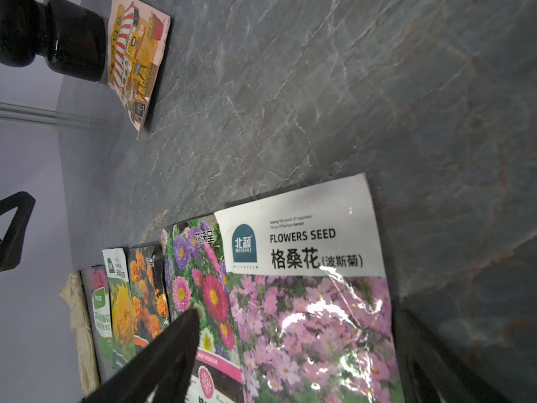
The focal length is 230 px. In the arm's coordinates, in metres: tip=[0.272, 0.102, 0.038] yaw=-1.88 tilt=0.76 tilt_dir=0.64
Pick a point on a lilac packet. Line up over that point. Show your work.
Lilac packet: pixel (312, 279)
Spot straight below the gripper: (325, 301)
Error right in the picture: about -0.008 m
Error up in the picture: about 0.009 m
Picture right, in the arm's axes = (cos(yaw), sin(yaw)) = (cos(-1.88), sin(-1.88)) = (-0.304, -0.953)
Picture up, in the arm's axes = (-sin(yaw), cos(yaw)) = (0.953, -0.304)
Move = error right * picture right + error up * picture up = -0.008 * (-0.304, -0.953) + 0.009 * (0.953, -0.304) = (0.011, 0.005) m
New position = tip + move = (0.272, 0.102) + (0.011, 0.005) = (0.283, 0.107) m
Distance to move = sqrt(0.011^2 + 0.005^2) = 0.012 m
Lined up before the move (within 0.02 m)? 0.012 < 0.02, so yes
